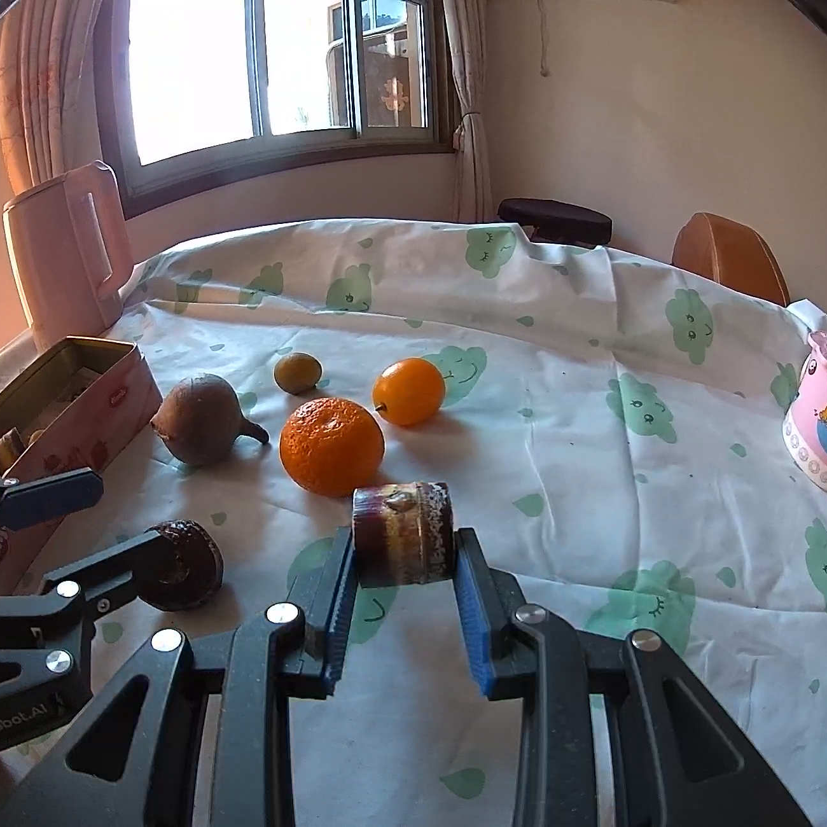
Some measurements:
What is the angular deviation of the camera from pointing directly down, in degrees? 50
